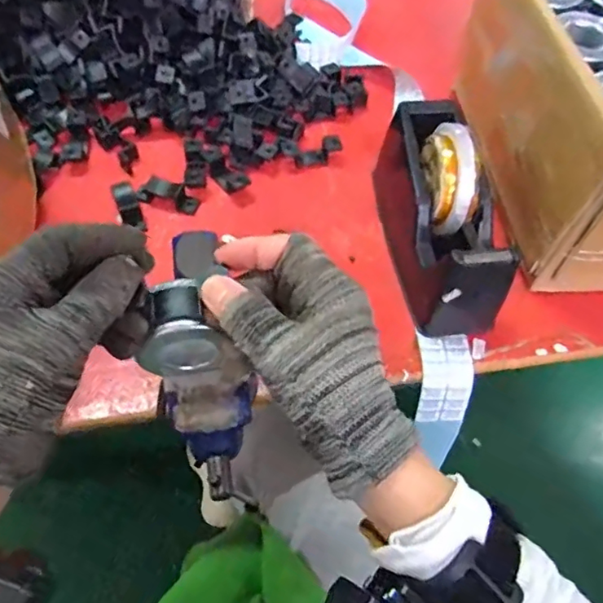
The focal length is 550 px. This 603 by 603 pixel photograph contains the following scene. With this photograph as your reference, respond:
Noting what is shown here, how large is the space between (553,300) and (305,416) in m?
0.35

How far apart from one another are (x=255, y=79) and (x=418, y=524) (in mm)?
502

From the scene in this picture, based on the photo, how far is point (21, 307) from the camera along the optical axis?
0.832 ft

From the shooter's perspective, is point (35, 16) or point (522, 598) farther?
point (35, 16)

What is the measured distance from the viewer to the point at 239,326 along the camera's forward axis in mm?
261

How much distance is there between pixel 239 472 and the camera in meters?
0.62

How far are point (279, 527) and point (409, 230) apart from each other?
301 mm

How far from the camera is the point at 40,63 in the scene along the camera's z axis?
0.56m

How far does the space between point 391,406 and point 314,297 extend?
6.5 centimetres

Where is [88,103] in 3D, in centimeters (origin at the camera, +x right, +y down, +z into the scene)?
(-23.0, -21.3, 58.9)

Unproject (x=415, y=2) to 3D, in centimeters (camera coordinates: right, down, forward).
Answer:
(16.8, -44.2, 80.4)

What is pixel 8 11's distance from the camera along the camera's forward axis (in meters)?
0.57

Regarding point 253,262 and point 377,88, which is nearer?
point 253,262

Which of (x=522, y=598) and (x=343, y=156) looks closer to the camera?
(x=522, y=598)

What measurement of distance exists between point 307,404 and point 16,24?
0.56m

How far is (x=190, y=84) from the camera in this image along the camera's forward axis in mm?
588

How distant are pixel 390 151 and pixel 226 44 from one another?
0.732 feet

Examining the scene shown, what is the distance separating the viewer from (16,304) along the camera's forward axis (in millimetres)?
253

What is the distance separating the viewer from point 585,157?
399mm

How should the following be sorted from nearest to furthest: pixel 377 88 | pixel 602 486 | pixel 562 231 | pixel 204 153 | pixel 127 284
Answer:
1. pixel 127 284
2. pixel 562 231
3. pixel 204 153
4. pixel 377 88
5. pixel 602 486

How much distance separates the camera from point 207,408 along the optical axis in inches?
13.37

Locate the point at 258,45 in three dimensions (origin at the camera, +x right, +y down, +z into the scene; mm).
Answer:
(-48, -290, 617)

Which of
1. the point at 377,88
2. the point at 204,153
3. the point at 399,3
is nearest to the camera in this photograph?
the point at 204,153
